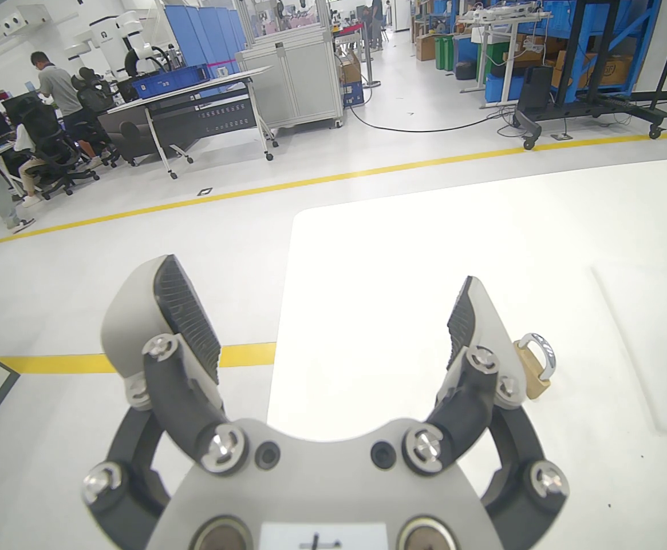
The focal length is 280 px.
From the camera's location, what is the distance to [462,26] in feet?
11.558

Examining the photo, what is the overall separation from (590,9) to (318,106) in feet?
7.809

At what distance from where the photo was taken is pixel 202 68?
7.792ft

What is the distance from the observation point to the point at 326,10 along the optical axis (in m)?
2.390

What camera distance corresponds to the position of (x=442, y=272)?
0.363 metres

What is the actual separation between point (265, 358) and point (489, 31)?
3.775 m

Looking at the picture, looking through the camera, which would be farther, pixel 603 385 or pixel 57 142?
pixel 57 142

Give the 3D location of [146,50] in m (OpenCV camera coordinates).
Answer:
(-2.113, -2.532, 2.813)

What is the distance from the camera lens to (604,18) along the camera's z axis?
5.548 ft

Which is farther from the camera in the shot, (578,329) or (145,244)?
(145,244)

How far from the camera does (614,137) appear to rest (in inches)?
72.77

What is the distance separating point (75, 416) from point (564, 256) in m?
1.868

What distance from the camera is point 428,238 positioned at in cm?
41.2

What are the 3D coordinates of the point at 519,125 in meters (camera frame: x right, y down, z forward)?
(1.570, -1.264, 2.202)

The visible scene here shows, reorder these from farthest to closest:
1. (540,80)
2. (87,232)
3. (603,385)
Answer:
1. (87,232)
2. (540,80)
3. (603,385)

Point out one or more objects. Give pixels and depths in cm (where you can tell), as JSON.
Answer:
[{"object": "padlock", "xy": [535, 367], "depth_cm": 25.1}, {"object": "thin white mat", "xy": [635, 336]}]

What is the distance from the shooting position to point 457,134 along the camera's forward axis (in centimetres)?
232.7

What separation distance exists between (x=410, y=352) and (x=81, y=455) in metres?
1.552
